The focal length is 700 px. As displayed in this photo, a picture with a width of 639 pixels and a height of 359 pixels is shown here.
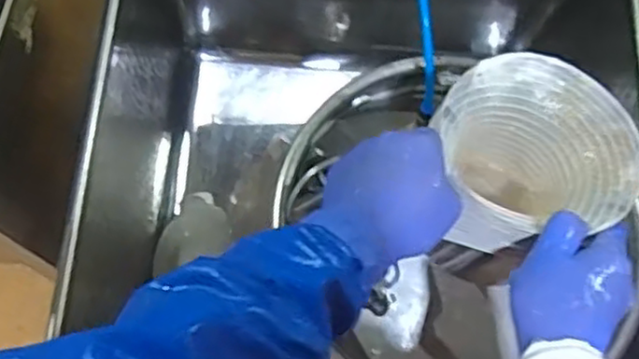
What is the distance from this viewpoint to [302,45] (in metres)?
1.640

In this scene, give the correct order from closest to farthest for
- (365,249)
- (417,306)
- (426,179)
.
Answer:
1. (365,249)
2. (426,179)
3. (417,306)

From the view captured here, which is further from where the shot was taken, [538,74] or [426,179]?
[538,74]

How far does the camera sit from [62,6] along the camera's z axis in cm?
112.3

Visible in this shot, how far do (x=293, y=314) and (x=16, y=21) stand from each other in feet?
2.186

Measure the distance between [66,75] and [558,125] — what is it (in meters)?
0.859

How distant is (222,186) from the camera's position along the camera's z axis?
51.39 inches

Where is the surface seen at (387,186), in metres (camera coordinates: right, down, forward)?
(0.049, 0.005, 0.519)

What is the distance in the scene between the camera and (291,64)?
145.1 cm

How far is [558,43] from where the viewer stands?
42.91 inches

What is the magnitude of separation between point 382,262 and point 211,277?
0.124 m

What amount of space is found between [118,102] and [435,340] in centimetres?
47.2

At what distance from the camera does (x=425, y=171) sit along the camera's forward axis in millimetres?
528

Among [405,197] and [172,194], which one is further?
[172,194]

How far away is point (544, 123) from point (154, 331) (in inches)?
14.79

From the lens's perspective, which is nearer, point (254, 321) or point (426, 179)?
point (254, 321)

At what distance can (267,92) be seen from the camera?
1397 mm

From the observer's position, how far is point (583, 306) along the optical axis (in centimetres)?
48.7

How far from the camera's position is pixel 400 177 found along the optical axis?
0.524 m

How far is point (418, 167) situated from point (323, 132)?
0.324m

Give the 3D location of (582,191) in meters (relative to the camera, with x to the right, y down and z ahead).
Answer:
(0.210, 0.009, 0.577)

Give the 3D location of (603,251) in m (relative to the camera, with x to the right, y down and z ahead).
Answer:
(0.202, 0.050, 0.520)

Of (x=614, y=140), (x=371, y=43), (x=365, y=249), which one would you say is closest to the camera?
(x=365, y=249)
